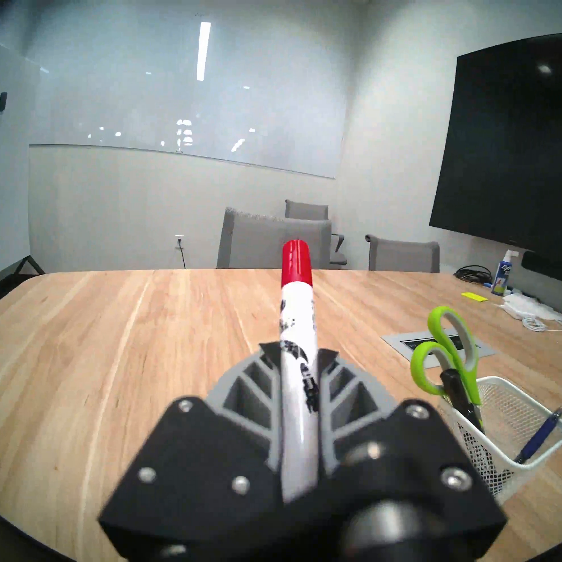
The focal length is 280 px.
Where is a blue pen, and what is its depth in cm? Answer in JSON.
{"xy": [552, 420], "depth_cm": 19.1}
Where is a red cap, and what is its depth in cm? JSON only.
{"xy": [295, 252], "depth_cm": 16.5}
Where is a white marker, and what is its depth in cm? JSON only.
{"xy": [297, 330], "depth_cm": 11.5}
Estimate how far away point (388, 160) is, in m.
2.019
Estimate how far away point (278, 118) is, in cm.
236.9
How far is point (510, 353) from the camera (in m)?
0.557
